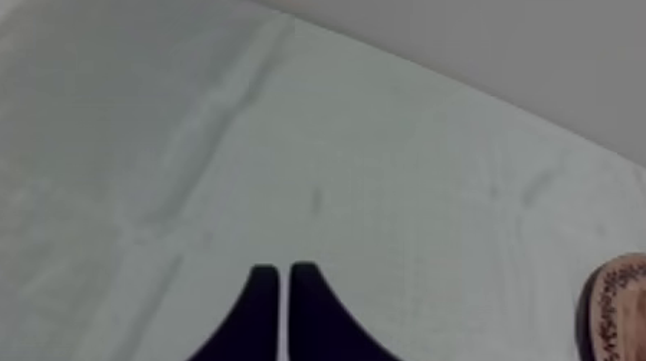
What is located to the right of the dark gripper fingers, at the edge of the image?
A partly visible pinkish-brown object with dark markings is to the right of the gripper fingers.

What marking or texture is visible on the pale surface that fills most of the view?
The pale surface shows creases and wrinkles, along with a few faint darker smudges.

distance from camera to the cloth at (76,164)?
365 mm.

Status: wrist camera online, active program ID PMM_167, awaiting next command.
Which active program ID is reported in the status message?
PMM_167

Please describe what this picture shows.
The picture shows a blurry view of a pale, creased surface with two dark gripper fingers at the bottom edge and a partly visible pinkish-brown object with dark markings at the lower right.

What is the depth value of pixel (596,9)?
522 mm.

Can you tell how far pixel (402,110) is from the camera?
525 mm.

